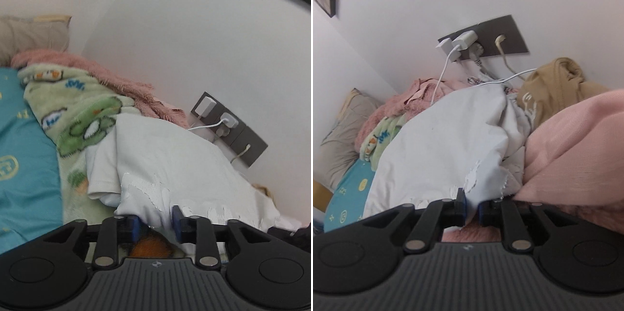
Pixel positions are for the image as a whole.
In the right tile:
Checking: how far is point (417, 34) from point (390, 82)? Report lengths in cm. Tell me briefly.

Best guess: 80.0 cm.

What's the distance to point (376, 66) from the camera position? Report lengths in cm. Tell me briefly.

100.5 cm from the camera.

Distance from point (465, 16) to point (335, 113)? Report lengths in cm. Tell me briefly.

roughly 119.9 cm

